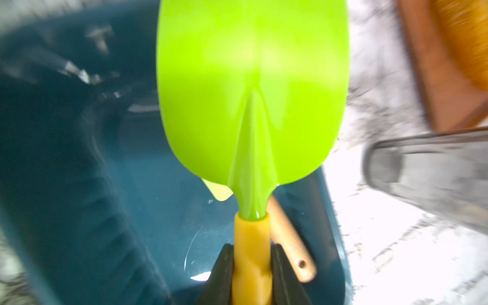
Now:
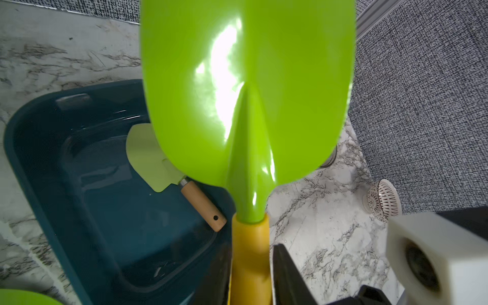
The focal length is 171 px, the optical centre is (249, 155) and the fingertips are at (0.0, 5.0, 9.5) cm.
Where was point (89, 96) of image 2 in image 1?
[110, 31]
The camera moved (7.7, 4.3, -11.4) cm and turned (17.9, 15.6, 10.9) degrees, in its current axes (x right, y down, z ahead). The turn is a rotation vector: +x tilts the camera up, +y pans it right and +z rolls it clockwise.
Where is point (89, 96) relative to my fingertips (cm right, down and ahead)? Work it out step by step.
In image 1: (110, 31)
Lens distortion: small
Corrected for the turn = (110, 31) rotated by (-17.9, -15.6, -10.9) degrees = (22, 109)
Disparity in x = 22 - 89 = -67 px
Pixels from centre = 22 - 249 = -227 px
Depth = (focal length * move right - pixels from centre * move ahead) / disparity = (171 * 7.7 - (-227) * (-11.4)) / (-67) = (1316.7 - 2587.8) / (-67) = -1271.1 / (-67) = 19.0 cm
Right of the camera ~ -17.8 cm
Down from the camera ~ -6.1 cm
From the fingertips = (right, down, depth) - fingertips = (-17.8, -6.1, 19.0) - (0.0, 5.0, 9.5) = (-17.8, -11.1, 9.5) cm
Would closing now pinch that exact spot? no
